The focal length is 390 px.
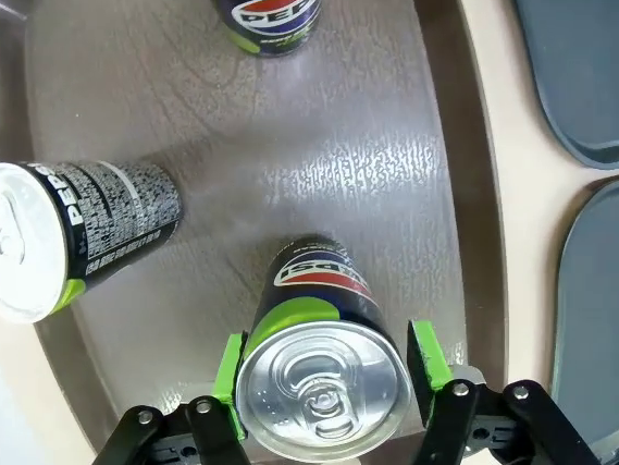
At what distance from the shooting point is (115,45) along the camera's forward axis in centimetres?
19.7

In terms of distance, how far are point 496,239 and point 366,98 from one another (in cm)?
10.7

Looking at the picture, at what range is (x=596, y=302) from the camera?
9.26 inches

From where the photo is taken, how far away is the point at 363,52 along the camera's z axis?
7.90 inches

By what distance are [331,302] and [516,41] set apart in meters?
0.201

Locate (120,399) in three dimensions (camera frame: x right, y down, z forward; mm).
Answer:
(-136, 119, 243)

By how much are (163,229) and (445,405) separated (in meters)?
0.152

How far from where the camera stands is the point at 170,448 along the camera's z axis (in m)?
0.091

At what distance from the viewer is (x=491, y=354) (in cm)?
22.4

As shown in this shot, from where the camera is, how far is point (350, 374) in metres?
0.107

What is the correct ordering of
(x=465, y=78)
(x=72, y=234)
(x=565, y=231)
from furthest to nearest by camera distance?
1. (x=565, y=231)
2. (x=465, y=78)
3. (x=72, y=234)

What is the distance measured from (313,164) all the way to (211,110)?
0.211 ft

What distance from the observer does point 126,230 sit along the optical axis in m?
0.144

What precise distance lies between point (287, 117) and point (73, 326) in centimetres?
19.5

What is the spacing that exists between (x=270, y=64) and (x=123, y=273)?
0.151 meters

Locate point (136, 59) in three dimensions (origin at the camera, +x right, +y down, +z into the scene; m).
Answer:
(-0.101, -0.100, 0.199)

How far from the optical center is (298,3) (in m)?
0.134

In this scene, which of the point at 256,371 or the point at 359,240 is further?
the point at 359,240

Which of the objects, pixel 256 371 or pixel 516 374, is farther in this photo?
pixel 516 374

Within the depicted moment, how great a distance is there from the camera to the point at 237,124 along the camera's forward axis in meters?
0.208

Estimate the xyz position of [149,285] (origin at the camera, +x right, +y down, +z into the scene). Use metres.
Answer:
(-0.097, 0.033, 0.226)

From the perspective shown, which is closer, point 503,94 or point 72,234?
point 72,234

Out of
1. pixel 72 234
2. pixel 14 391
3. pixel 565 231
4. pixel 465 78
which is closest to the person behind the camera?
pixel 72 234
